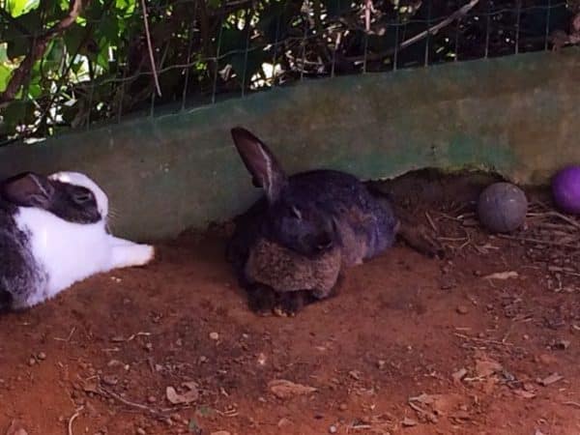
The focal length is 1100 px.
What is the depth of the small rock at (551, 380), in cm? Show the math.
Edges: (541, 384), (561, 375)
Real size ≈ 7.2 cm
Size in pixels = √((561 − 541)² + (384 − 375)²) = 22 px
Distance = focal length × real size / size in pixels = 1100 × 7.2 / 22 = 360.0 cm
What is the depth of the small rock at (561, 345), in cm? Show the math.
Edges: (552, 344), (570, 345)
Real size ≈ 6.1 cm
Size in pixels = √((570 − 552)² + (345 − 344)²) = 18 px
Distance = focal length × real size / size in pixels = 1100 × 6.1 / 18 = 372.8 cm
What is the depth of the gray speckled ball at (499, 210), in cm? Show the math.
Edges: (502, 182), (502, 233)
Real size ≈ 20.9 cm
Size in pixels = 233 − 182 = 51 px
Distance = focal length × real size / size in pixels = 1100 × 20.9 / 51 = 450.8 cm
